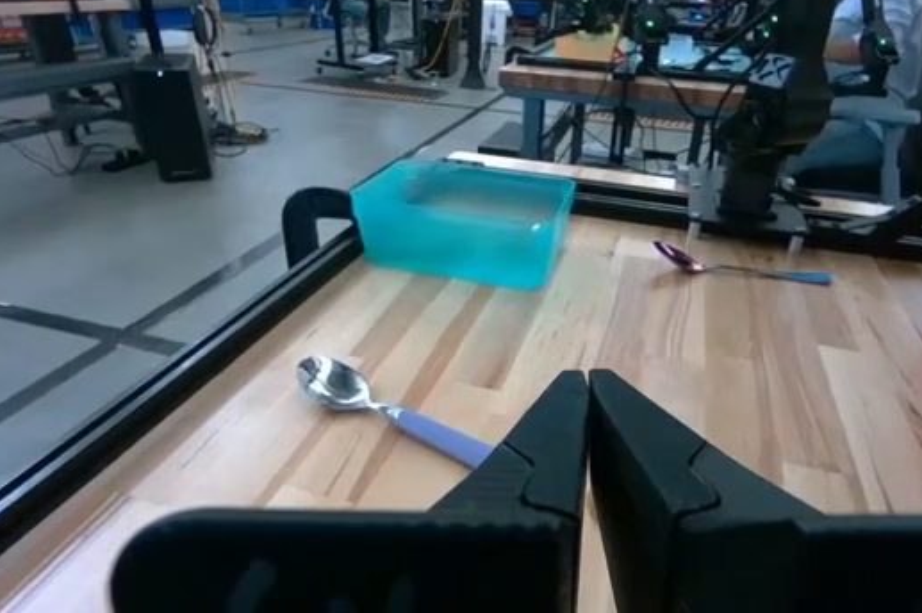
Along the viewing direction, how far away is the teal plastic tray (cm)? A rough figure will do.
About 50 centimeters

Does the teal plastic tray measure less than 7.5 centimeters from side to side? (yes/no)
No

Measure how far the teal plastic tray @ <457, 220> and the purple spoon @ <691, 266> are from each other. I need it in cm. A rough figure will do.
About 23 centimeters

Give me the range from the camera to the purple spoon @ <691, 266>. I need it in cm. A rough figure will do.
About 56 centimeters

